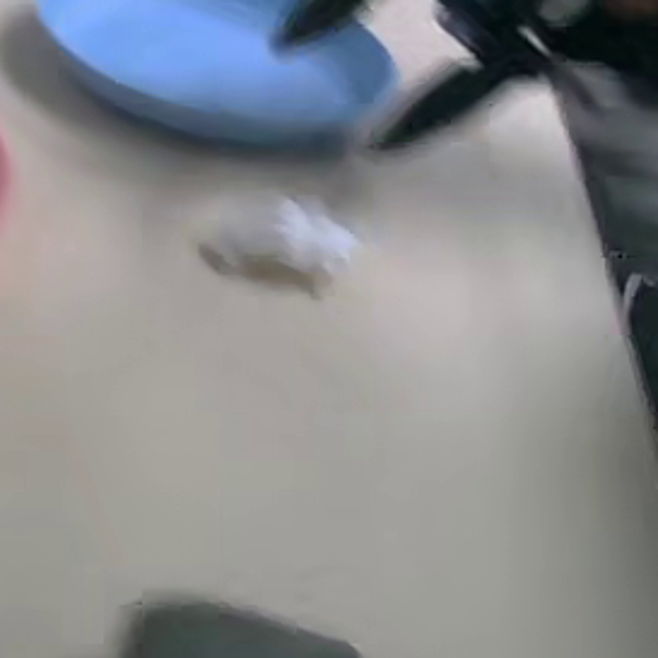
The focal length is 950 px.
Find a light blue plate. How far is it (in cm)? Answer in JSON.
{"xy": [167, 37], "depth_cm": 50.4}
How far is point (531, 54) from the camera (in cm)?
38.0
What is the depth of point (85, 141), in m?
0.410
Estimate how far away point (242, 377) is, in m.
0.312
